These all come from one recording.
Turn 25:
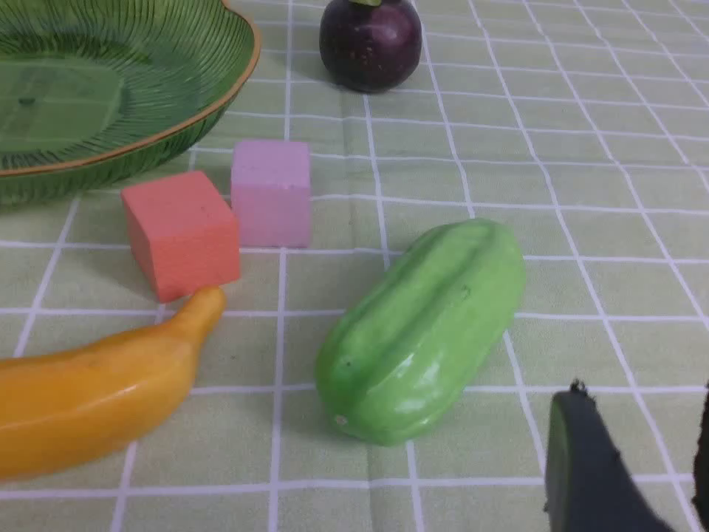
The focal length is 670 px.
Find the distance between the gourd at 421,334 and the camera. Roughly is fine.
Roughly 223 mm.
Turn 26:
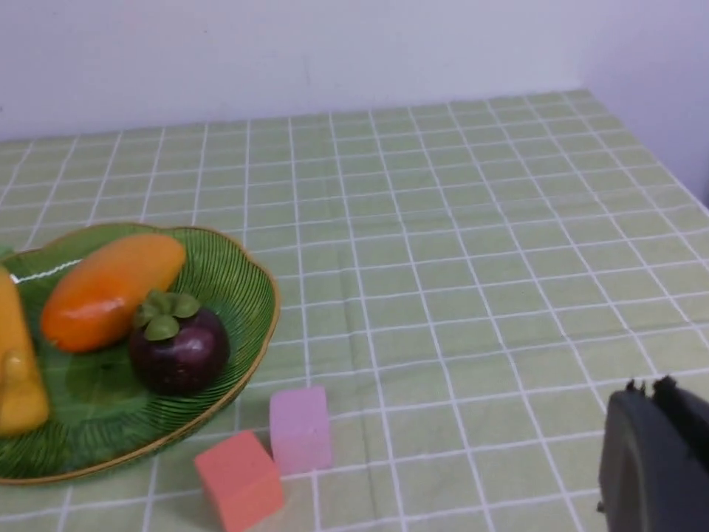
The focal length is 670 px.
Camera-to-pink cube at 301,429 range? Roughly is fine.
Maybe 398 mm.
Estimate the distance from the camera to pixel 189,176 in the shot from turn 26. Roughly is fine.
Estimated at 722 mm.
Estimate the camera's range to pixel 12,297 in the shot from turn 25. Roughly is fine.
It's about 284 mm away.
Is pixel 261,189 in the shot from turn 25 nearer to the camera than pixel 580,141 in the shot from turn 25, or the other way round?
Pixel 261,189 in the shot from turn 25 sits closer.
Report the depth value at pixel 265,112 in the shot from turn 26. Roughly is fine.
That's 831 mm.
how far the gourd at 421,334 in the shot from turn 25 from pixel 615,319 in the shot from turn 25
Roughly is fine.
That's roughly 124 mm.
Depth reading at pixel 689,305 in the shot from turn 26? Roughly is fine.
Approximately 513 mm.
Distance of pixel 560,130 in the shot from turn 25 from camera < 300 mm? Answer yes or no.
No
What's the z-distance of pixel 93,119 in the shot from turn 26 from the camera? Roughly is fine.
That's 816 mm.
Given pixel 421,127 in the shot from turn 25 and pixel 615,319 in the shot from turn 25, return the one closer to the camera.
Pretty sure it's pixel 615,319 in the shot from turn 25.
